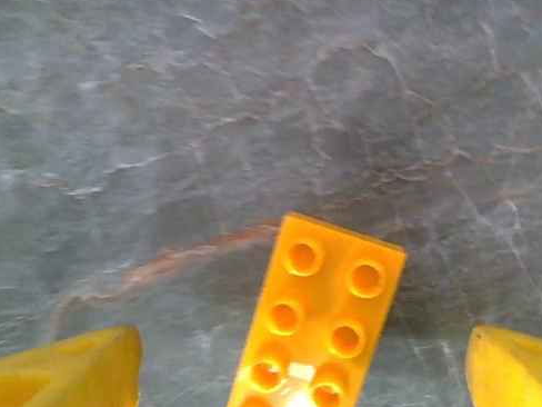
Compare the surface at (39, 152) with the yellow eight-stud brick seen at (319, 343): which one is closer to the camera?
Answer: The yellow eight-stud brick seen at (319, 343).
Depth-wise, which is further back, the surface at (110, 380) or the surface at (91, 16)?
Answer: The surface at (91, 16).
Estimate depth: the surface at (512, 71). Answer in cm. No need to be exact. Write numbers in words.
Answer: Ten centimetres.
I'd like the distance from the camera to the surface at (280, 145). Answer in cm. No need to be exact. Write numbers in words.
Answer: Twelve centimetres.
